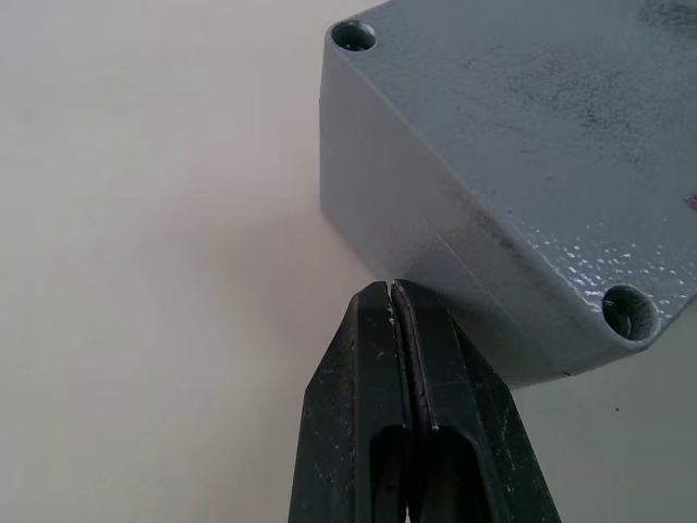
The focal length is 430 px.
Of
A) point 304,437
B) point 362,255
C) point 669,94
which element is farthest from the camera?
point 362,255

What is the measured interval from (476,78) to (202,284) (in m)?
0.083

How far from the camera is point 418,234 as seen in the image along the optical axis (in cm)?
8.0

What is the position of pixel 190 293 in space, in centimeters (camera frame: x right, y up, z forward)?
(-4.3, -0.9, 11.4)

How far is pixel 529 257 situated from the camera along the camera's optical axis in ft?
0.203

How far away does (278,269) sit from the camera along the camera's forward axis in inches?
4.64

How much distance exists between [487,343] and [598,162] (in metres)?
0.036

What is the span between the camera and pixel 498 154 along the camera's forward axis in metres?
0.068

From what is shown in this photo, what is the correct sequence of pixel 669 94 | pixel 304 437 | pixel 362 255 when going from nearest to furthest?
pixel 304 437
pixel 669 94
pixel 362 255

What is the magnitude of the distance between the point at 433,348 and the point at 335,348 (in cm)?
1.6

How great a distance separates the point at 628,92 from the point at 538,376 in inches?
2.15

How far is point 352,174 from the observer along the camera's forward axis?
90 millimetres

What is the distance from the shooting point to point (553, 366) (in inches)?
2.74

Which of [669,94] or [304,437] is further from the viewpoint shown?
[669,94]

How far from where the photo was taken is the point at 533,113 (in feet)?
0.239

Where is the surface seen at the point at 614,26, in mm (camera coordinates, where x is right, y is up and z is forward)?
(53, 47, 85)

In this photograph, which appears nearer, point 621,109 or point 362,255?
point 621,109

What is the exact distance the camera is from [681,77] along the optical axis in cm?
8.0

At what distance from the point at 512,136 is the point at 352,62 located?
30mm

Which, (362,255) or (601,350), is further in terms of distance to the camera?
(362,255)

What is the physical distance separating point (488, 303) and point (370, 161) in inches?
1.35

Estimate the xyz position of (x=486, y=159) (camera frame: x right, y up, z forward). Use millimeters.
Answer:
(21, 16, 67)

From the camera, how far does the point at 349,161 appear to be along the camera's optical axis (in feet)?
0.291
